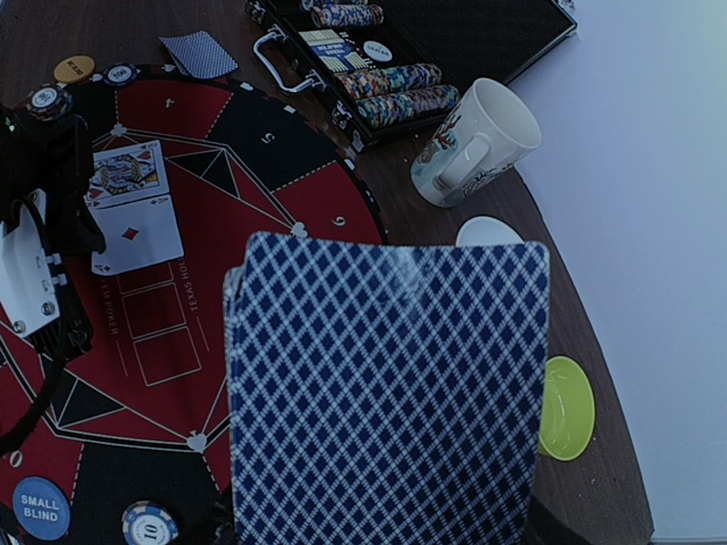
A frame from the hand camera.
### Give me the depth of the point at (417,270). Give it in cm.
About 6.9 cm.

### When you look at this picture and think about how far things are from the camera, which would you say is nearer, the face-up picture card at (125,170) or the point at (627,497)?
The face-up picture card at (125,170).

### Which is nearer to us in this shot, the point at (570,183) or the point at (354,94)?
The point at (354,94).

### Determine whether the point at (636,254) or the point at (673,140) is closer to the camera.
The point at (673,140).

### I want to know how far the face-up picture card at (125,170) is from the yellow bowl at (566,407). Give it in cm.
About 52.0 cm.

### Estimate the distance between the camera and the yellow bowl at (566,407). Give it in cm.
About 38.8 cm.

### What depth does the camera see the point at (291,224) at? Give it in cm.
About 34.9 cm.

